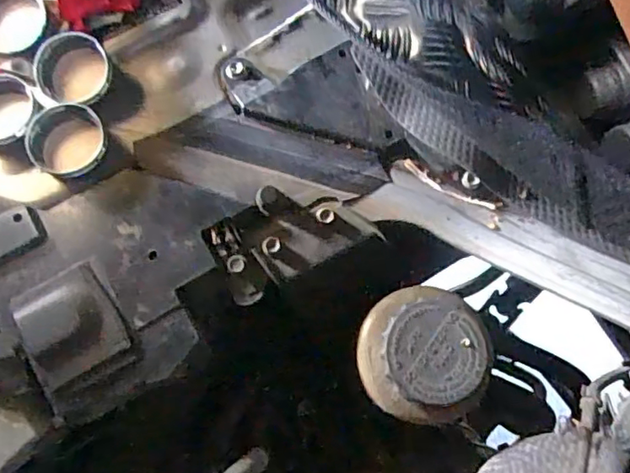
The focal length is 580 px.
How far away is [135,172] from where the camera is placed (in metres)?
0.397

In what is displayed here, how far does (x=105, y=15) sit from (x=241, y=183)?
6.51 inches

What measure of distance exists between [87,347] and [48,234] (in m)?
0.079

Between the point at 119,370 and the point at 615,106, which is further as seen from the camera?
the point at 615,106

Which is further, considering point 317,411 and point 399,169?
point 317,411

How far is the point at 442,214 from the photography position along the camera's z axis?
0.395 m

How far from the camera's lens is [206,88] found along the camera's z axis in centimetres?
42.0

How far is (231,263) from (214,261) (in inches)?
0.47

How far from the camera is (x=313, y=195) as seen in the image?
0.398 m

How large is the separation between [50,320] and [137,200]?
0.093 m

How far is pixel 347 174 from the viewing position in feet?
1.321

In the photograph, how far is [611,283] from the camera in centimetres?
35.8

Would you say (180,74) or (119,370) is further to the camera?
(180,74)

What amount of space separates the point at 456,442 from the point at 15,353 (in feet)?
1.085

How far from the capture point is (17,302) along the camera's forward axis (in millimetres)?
367

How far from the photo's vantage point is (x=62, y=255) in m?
0.374

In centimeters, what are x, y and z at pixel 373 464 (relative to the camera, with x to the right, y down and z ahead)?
(4.7, 18.5, 47.7)

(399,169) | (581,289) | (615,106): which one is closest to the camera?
(581,289)

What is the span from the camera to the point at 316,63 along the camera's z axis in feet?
1.347

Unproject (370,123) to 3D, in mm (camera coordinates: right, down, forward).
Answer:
(38, -78, 399)

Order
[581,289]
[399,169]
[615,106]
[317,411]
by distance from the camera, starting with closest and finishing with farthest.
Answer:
[581,289], [399,169], [317,411], [615,106]

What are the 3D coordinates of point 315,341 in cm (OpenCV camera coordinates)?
(0.0, 9.0, 50.5)
